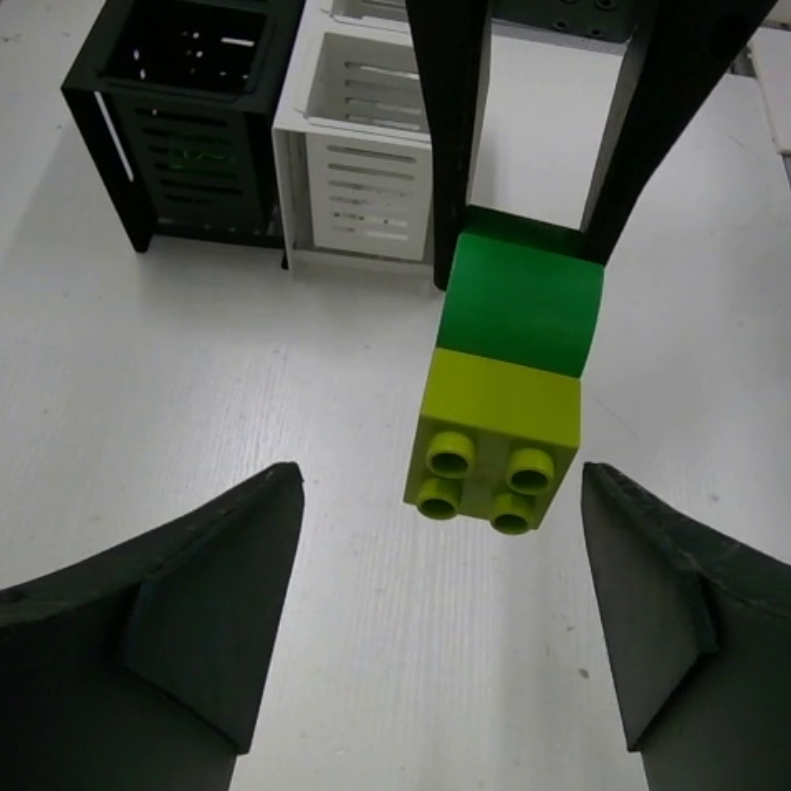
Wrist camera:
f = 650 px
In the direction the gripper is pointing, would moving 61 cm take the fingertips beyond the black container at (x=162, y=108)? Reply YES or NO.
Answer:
YES
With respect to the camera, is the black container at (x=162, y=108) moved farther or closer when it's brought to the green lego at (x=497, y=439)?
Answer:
closer
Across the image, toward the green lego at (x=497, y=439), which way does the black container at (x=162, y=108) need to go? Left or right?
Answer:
right
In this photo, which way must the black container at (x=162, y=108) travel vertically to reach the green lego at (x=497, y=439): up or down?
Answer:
down
